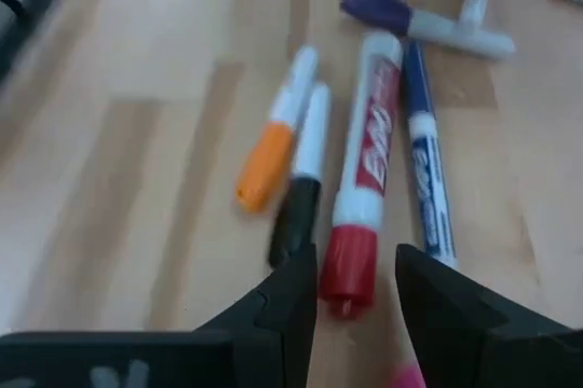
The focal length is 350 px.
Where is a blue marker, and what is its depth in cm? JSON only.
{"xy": [431, 188], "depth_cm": 12.6}
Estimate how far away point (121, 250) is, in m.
0.125
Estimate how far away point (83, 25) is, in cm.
18.6
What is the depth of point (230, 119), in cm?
15.4
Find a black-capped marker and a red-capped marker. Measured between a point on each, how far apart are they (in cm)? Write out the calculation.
Black-capped marker: pixel (294, 225), depth ≈ 11.9 cm
Red-capped marker: pixel (347, 289), depth ≈ 10.3 cm
Offset across the image ≈ 2.4 cm
Depth offset = 11.9 − 10.3 = 1.6 cm
Straight-line distance = √(offset across the image² + depth offset²) = √(2.4² + 1.6²) = 2.9 cm
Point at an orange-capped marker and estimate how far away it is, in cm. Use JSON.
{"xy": [265, 171], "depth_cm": 12.9}
